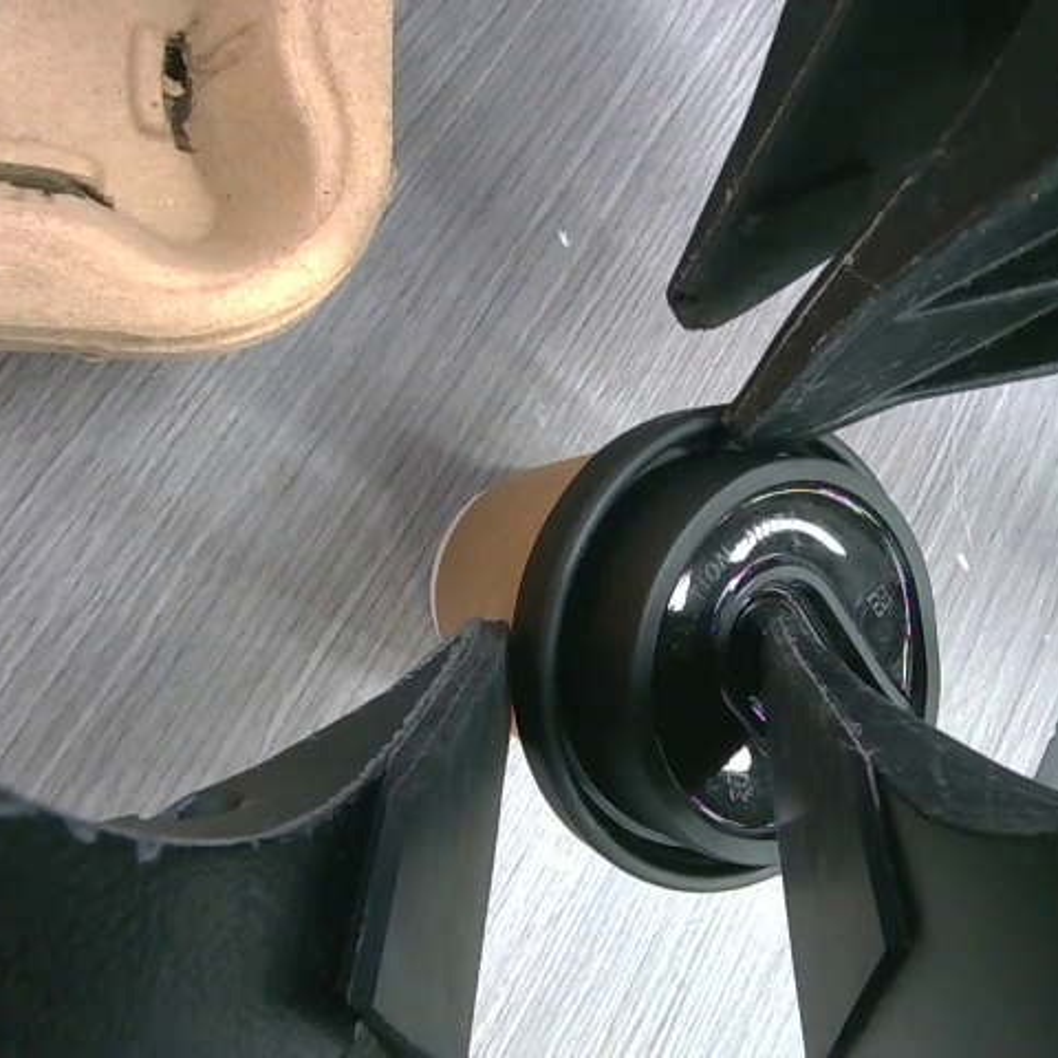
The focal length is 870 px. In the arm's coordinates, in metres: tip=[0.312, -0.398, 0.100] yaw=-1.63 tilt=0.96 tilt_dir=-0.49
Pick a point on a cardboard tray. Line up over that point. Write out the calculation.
Cardboard tray: at (168, 181)
Where the gripper would land: (632, 639)
Gap right in the picture ≈ -0.067 m
Gap up in the picture ≈ 0.085 m
Picture right, in the arm's axes = (cos(yaw), sin(yaw)) = (cos(-1.63), sin(-1.63)) = (-0.059, -0.998)
Picture up, in the arm's axes = (-sin(yaw), cos(yaw)) = (0.998, -0.059)
Move = gap right × picture right + gap up × picture up = -0.067 × (-0.059, -0.998) + 0.085 × (0.998, -0.059) = (0.089, 0.062) m
New position = tip + move = (0.312, -0.398) + (0.089, 0.062) = (0.401, -0.336) m
Length of the move = √(0.089² + 0.062²) = 0.108 m
Already lined up (within 0.02 m)? 0.108 ≥ 0.02, so no
